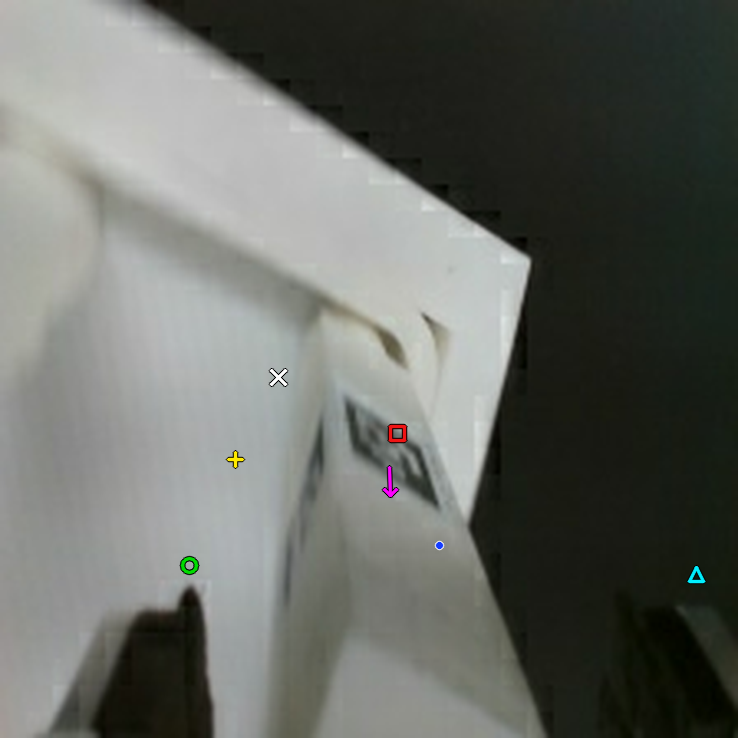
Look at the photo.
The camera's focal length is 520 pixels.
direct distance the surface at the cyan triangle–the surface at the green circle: 212 millimeters
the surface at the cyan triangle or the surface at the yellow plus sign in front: the surface at the yellow plus sign
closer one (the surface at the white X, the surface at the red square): the surface at the red square
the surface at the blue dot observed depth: 94 millimeters
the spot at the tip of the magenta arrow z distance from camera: 97 millimeters
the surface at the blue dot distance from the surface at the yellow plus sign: 116 millimeters
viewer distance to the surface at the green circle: 195 millimeters
